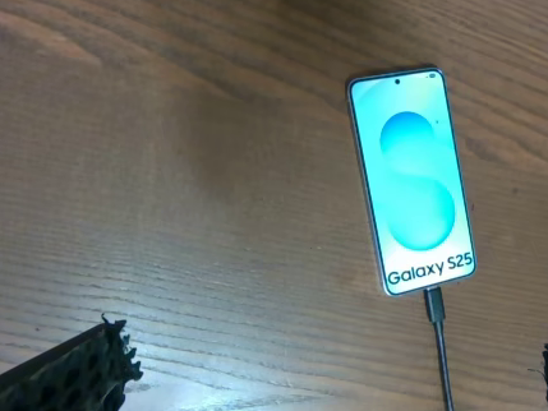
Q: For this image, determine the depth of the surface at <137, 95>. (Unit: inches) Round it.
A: The surface at <137, 95> appears at a camera distance of 10 in.
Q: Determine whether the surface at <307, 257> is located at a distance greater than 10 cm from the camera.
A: Yes
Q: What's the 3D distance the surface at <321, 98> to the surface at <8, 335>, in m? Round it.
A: Going straight from the surface at <321, 98> to the surface at <8, 335> covers 0.23 m.
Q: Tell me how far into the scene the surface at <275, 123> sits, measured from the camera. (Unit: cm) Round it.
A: The surface at <275, 123> has a depth from the camera of 26 cm.
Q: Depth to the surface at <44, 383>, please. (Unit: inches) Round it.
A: The z-distance from the camera to the surface at <44, 383> is 3 in.
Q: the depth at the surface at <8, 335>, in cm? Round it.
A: Looking through the camera, the surface at <8, 335> is about 25 cm away.
